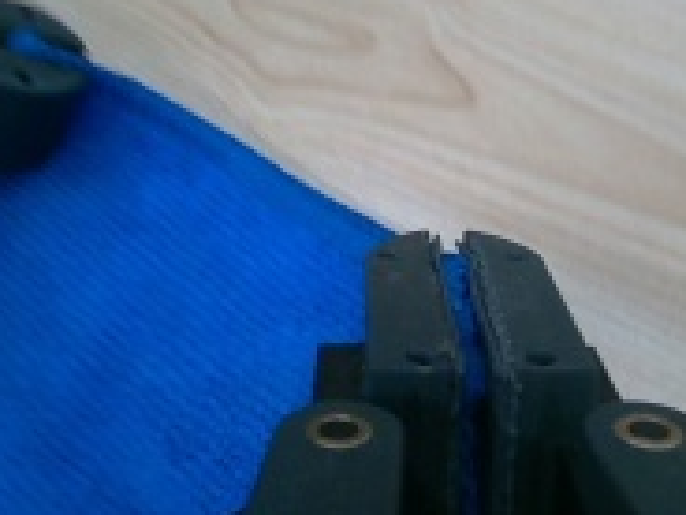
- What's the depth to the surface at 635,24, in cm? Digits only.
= 14.9
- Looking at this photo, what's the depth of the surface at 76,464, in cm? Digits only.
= 11.6
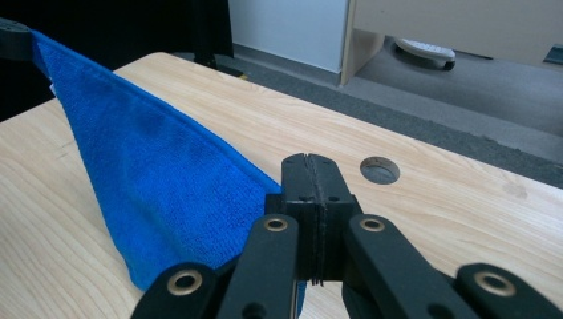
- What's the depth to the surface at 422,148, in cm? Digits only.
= 39.5
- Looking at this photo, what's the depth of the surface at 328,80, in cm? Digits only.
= 163.0
